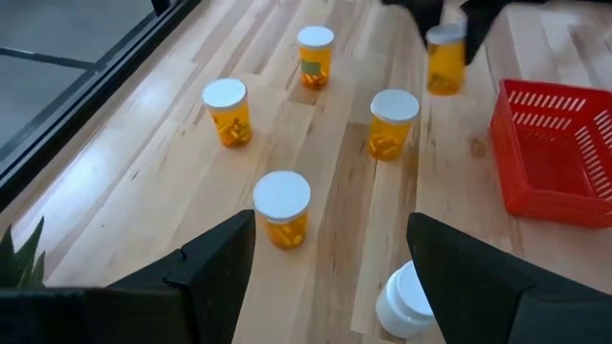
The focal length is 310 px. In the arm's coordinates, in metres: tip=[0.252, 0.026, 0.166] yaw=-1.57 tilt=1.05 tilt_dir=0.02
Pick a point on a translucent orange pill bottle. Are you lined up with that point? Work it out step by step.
Translucent orange pill bottle: pixel (316, 36)
Where the gripper would land if lowered vertically: (327, 340)
Offset right in the image ≈ -0.005 m
Offset up in the image ≈ 0.312 m
Image right, in the arm's axes = (cos(yaw), sin(yaw)) = (cos(-1.57), sin(-1.57)) = (0.001, -1.000)
Image up, in the arm's axes = (-sin(yaw), cos(yaw)) = (1.000, 0.001)
Move = offset right × image right + offset up × image up = -0.005 × (0.001, -1.000) + 0.312 × (1.000, 0.001) = (0.312, 0.005) m
New position = tip + move = (0.252, 0.026) + (0.312, 0.005) = (0.564, 0.031) m
Distance to move = √(0.312² + 0.005²) = 0.312 m
Lined up (within 0.02 m)? 0.312 ≥ 0.02, so no
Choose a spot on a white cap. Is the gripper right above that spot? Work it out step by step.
White cap: pixel (281, 192)
Where the gripper would land if lowered vertically: (327, 340)
Offset right in the image ≈ -0.034 m
Offset up in the image ≈ 0.089 m
Image right, in the arm's axes = (cos(yaw), sin(yaw)) = (cos(-1.57), sin(-1.57)) = (0.001, -1.000)
Image up, in the arm's axes = (-sin(yaw), cos(yaw)) = (1.000, 0.001)
Move = offset right × image right + offset up × image up = -0.034 × (0.001, -1.000) + 0.089 × (1.000, 0.001) = (0.089, 0.034) m
New position = tip + move = (0.252, 0.026) + (0.089, 0.034) = (0.341, 0.060) m
Distance to move = √(0.089² + 0.034²) = 0.095 m
Lined up (within 0.02 m)? 0.095 ≥ 0.02, so no
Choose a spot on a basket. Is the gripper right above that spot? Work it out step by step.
Basket: pixel (551, 120)
Where the gripper would land if lowered vertically: (327, 340)
Offset right in the image ≈ 0.263 m
Offset up in the image ≈ 0.219 m
Image right, in the arm's axes = (cos(yaw), sin(yaw)) = (cos(-1.57), sin(-1.57)) = (0.001, -1.000)
Image up, in the arm's axes = (-sin(yaw), cos(yaw)) = (1.000, 0.001)
Move = offset right × image right + offset up × image up = 0.263 × (0.001, -1.000) + 0.219 × (1.000, 0.001) = (0.219, -0.263) m
New position = tip + move = (0.252, 0.026) + (0.219, -0.263) = (0.471, -0.237) m
Distance to move = √(0.219² + (-0.263)²) = 0.342 m
Lined up (within 0.02 m)? 0.342 ≥ 0.02, so no
